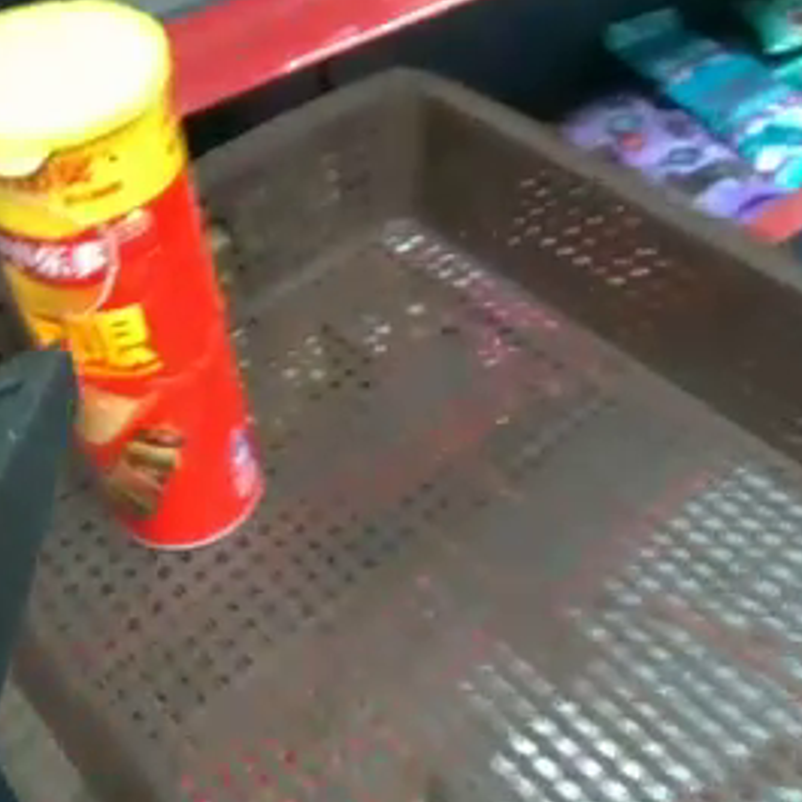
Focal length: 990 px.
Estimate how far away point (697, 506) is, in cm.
45.6
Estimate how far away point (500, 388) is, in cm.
50.2
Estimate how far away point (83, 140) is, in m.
0.288
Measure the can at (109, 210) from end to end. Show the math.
Real size ≈ 22.3 cm
Edge pixels: (15, 9), (252, 513)
Size in pixels = √((252 - 15)² + (513 - 9)²) = 557 px
